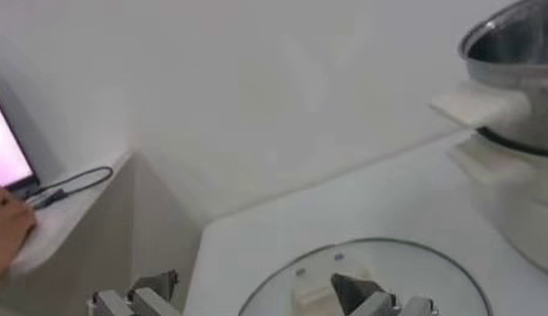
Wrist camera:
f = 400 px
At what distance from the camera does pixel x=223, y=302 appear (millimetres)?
It's roughly 533 millimetres from the lens.

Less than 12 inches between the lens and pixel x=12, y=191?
no

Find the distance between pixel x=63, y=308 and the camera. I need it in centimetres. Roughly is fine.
About 83 centimetres.

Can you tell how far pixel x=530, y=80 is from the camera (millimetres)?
311 millimetres.

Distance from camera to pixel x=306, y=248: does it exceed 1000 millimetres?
no

